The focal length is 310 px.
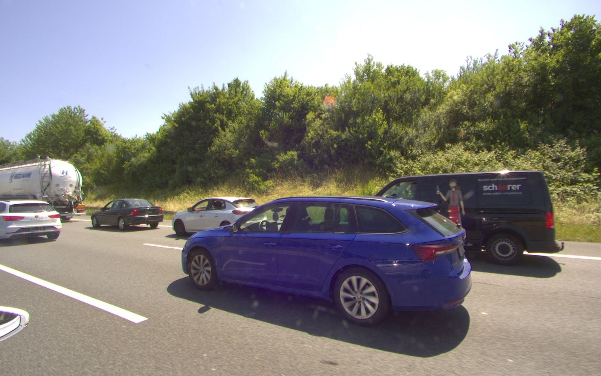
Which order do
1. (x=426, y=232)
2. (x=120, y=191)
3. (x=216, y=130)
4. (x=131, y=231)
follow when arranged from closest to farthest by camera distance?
(x=426, y=232) → (x=131, y=231) → (x=216, y=130) → (x=120, y=191)

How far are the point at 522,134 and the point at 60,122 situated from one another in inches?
2347

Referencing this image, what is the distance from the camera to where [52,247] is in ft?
30.6

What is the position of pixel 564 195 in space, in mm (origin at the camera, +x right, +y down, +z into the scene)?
(11114, 82, 12965)

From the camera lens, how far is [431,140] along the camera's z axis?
20.0m

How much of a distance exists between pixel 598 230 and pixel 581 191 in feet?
11.8

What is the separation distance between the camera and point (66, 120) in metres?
48.0

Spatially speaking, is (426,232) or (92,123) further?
(92,123)

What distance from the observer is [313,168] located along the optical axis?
24.6m

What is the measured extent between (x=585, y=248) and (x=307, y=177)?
17.1 m

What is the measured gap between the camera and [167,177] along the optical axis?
32524 mm

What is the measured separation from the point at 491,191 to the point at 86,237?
513 inches

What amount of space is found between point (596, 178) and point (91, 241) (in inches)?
795

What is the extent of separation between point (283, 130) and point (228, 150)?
6.04 m

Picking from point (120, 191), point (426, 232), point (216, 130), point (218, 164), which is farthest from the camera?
point (120, 191)

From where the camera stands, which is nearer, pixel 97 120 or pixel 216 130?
pixel 216 130

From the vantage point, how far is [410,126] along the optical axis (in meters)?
21.7

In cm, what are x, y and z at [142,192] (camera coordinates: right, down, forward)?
(-1665, -12, 3232)

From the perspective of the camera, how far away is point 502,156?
54.5ft

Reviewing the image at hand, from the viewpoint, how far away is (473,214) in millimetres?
6638

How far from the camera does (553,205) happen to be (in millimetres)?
5910

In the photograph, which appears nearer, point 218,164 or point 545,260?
point 545,260

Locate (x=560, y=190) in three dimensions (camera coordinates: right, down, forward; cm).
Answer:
(1075, -13, 1270)
